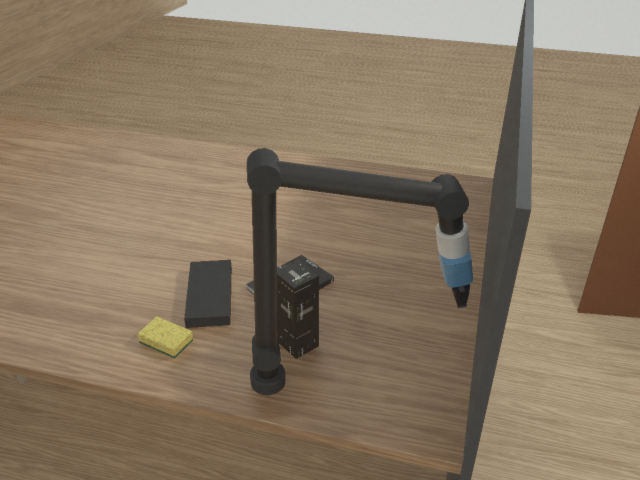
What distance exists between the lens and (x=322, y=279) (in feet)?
5.36

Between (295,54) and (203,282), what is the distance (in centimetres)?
388.1

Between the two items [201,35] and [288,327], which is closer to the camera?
[288,327]

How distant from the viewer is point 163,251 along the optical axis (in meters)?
1.75

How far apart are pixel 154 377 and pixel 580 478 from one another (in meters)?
1.42

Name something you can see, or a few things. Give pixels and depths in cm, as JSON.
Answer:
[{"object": "box", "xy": [297, 309], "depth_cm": 135.4}]

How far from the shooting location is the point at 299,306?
135.4 cm

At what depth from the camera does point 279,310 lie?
1.41m

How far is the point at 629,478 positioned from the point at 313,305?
1.34 metres

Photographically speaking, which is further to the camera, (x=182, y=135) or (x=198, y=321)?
(x=182, y=135)

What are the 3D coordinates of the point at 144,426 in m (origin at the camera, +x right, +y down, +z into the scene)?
(-0.594, 0.632, 2.223)

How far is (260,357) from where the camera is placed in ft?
4.23

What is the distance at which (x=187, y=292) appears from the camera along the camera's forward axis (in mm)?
1570

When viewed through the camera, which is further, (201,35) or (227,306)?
(201,35)

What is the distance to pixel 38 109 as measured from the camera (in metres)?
4.31

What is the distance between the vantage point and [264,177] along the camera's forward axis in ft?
3.47

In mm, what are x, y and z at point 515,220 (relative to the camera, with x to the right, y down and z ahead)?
(264, -26, 886)

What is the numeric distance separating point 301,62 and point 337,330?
12.604 feet
